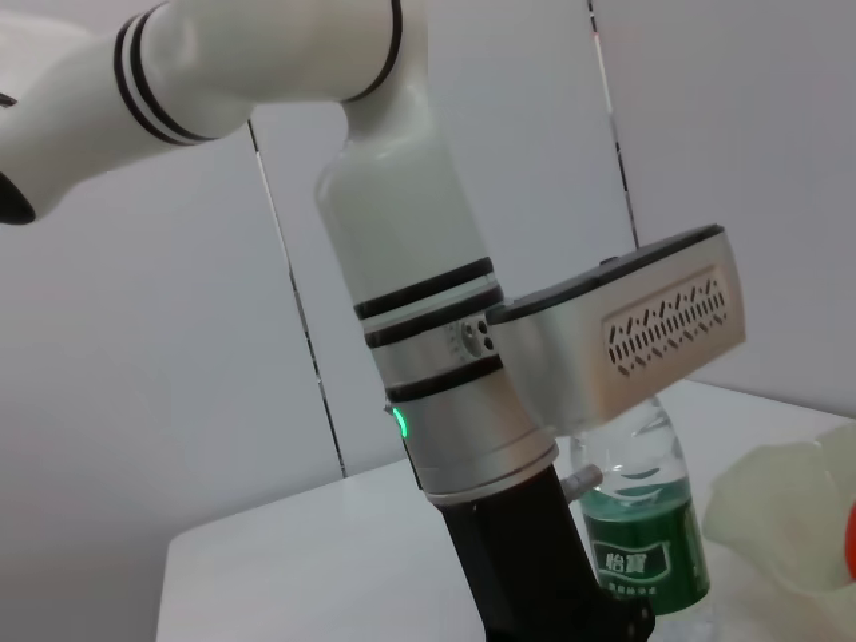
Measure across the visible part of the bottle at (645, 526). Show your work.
Actual size ~ 5.6 cm
Edge pixels: (589, 538), (696, 517)
Size in the image = sqrt((696 - 589)**2 + (538 - 517)**2) = 109 px
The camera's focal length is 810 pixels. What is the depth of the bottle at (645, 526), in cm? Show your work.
Depth = focal length * actual size / size in the image = 810 * 5.6 / 109 = 41.6 cm
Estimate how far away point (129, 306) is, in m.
0.826
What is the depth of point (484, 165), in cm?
90.6
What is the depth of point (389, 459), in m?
0.910
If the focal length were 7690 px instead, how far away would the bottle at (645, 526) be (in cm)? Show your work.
Depth = focal length * actual size / size in the image = 7690 * 5.6 / 109 = 395.1 cm
